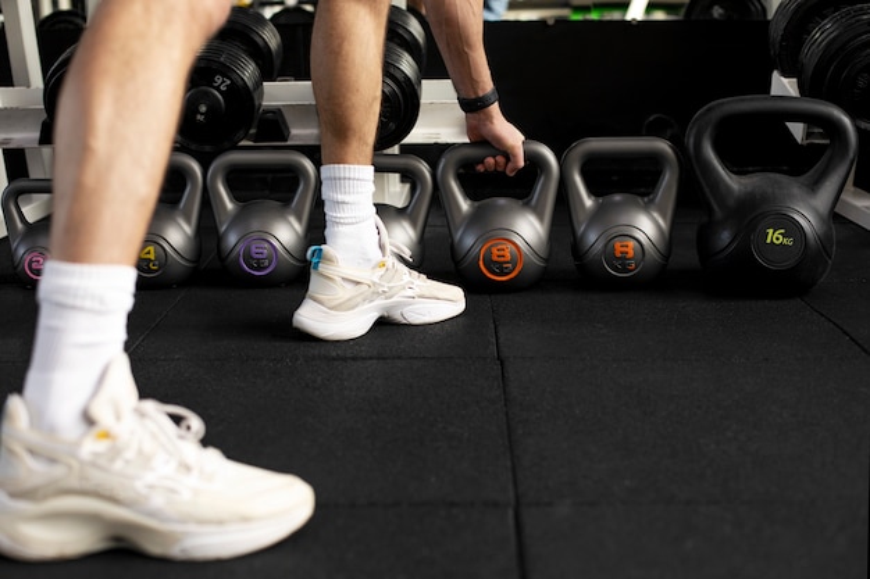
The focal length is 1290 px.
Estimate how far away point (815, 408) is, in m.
1.619
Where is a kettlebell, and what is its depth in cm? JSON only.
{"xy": [770, 203], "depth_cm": 201.2}
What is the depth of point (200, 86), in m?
2.338
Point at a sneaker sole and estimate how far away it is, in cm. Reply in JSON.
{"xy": [370, 315], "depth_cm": 188.7}
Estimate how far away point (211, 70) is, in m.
2.325
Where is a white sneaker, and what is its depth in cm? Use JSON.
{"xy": [370, 295], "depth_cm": 187.3}
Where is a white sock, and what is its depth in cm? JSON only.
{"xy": [75, 340], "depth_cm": 130.0}
